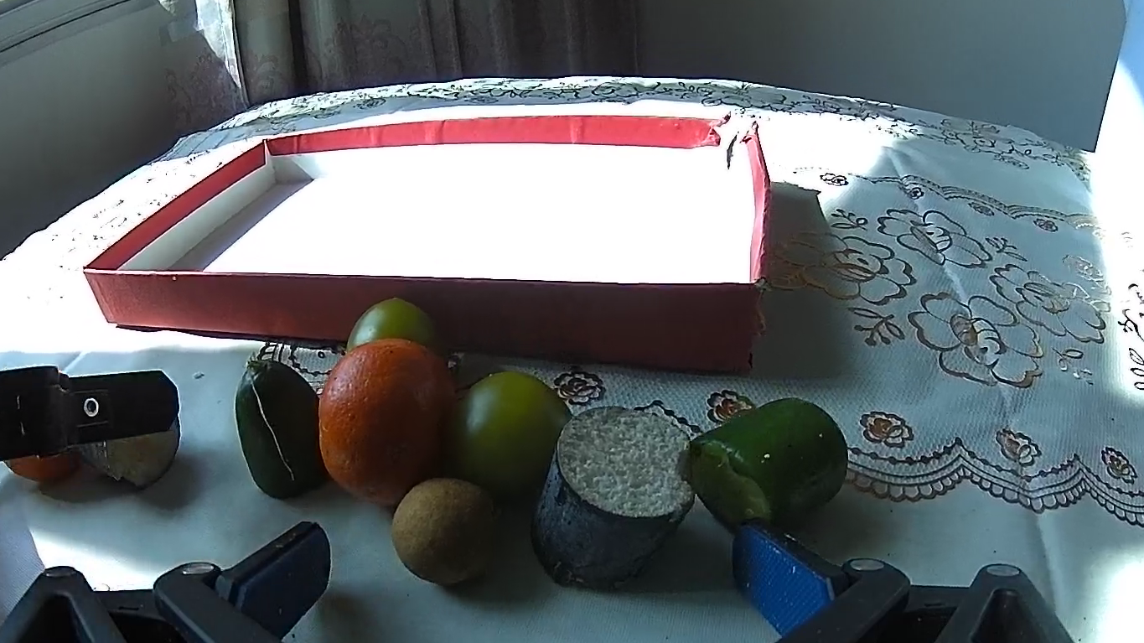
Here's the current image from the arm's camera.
Which way would a fan aimed from the dark cut cylinder at (614, 491) at the green round fruit at (396, 317) push the air, right or left as seen by the camera?
A) right B) left
B) left
Subtracting the camera distance of the dark cut cylinder at (614, 491) from that of the green round fruit at (396, 317), is the result negative or positive?
A) positive B) negative
A) positive
To pan the camera from the dark cut cylinder at (614, 491) toward the dark green fruit at (275, 404), which way should it not turn, left or right?
A) left B) right
B) right
Was the camera aimed too far left to have the green round fruit at (396, 317) centred?
A) no B) yes
A) no
